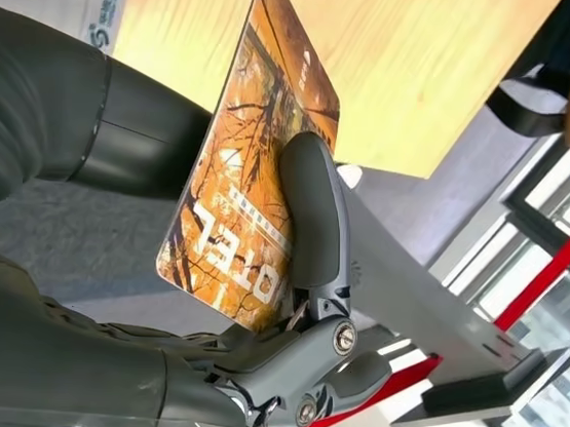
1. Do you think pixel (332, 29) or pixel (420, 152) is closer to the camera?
pixel (332, 29)
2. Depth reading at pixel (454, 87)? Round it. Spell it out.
fifty-one centimetres
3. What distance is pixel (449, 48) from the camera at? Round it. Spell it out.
forty-five centimetres
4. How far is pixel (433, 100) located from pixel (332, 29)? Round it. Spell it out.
twenty centimetres
